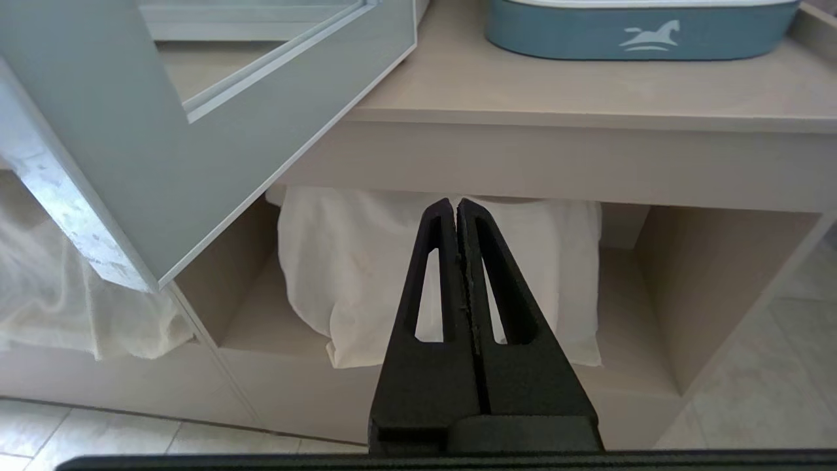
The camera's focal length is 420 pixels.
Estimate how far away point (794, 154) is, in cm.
37.9
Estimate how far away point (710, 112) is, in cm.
36.9
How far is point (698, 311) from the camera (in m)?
0.671
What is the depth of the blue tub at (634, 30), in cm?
43.7
